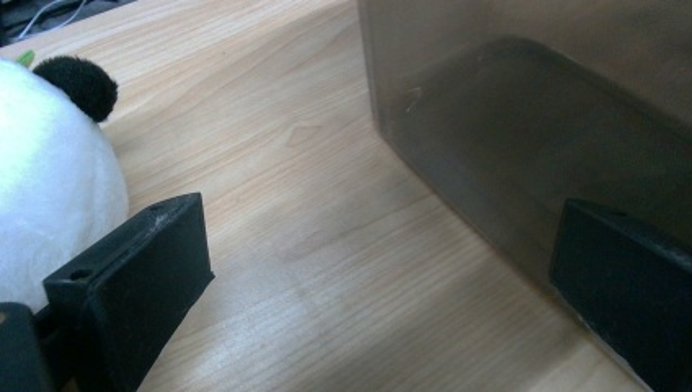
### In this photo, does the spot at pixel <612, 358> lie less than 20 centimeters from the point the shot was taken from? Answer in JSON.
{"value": true}

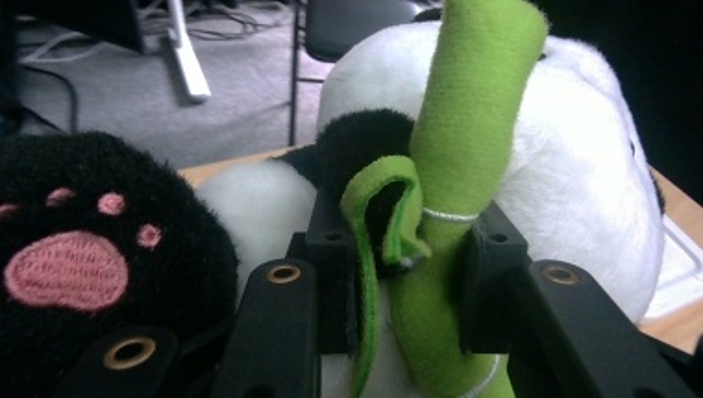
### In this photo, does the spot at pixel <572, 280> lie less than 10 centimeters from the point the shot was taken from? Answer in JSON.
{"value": true}

